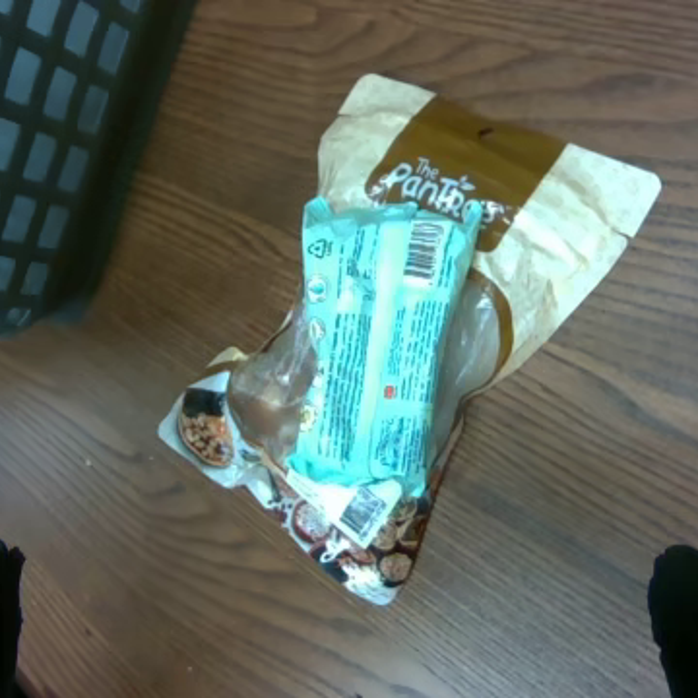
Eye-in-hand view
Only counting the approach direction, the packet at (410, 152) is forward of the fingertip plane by 0.23 m.
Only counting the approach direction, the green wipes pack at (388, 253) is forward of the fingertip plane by 0.18 m.
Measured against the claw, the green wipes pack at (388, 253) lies right.
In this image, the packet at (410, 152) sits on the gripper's right.
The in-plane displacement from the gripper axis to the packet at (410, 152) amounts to 0.03 m to the right and 0.03 m up.
